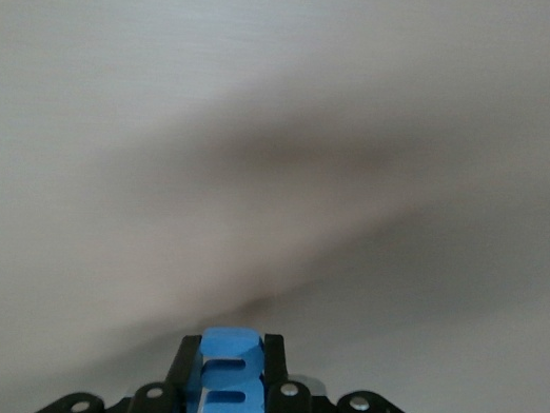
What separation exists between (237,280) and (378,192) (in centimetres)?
6.7

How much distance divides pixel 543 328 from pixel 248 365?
0.125 metres

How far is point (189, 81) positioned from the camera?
0.148 metres

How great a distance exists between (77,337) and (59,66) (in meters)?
0.114

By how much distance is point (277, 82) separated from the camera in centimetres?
14.8

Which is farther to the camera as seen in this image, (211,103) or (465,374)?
(465,374)

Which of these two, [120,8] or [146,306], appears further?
[146,306]

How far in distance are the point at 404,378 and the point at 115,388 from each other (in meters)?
0.130

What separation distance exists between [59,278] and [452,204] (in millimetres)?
163

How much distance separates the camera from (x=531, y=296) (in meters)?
0.170

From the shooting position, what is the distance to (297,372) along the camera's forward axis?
0.180 m

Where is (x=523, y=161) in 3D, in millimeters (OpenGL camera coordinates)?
(92, 17, -155)

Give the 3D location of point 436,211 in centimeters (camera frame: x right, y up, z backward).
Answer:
(6.2, -0.2, -16.0)

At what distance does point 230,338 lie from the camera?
14.7 cm

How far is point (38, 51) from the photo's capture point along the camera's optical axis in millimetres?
145

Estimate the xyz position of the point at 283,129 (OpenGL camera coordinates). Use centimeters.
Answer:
(0.3, 2.9, -15.2)

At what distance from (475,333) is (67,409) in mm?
155

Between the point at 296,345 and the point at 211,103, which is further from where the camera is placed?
the point at 296,345

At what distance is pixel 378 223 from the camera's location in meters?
0.162

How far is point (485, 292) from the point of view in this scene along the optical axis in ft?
0.556

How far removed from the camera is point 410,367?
7.04 inches
